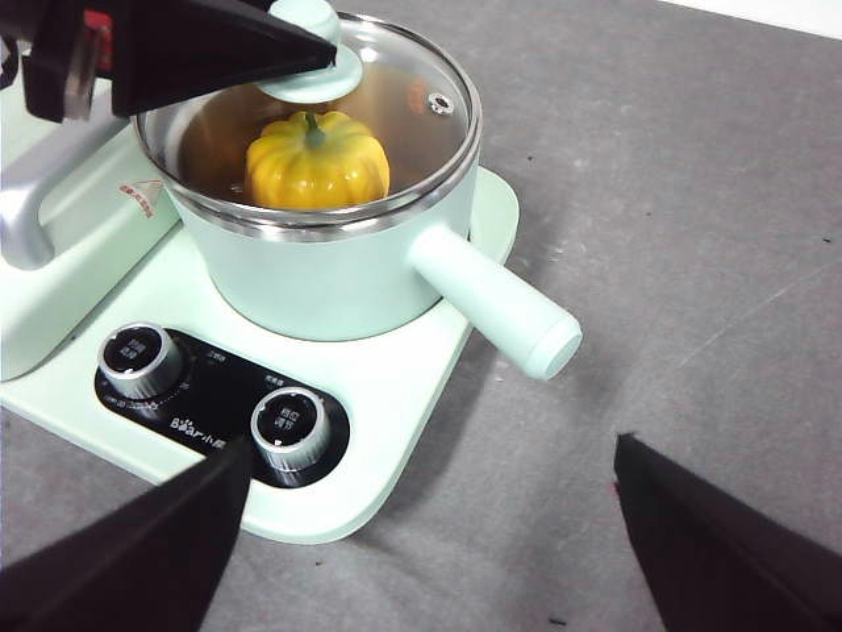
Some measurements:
Which way, and how far, should the hand shift sideways to be centered on the steamer located at <329, 277>?
Answer:
0.047 m left
What's the approach-axis offset to the pumpkin located at <319, 165> from the fingertips?
Answer:
0.222 m
How much should the claw move across and up or down to aim at the pumpkin located at <319, 165>?
Answer:
0.061 m left / 0.031 m up
What is the depth value of the steamer located at <329, 277>?
Answer:
0.268 m
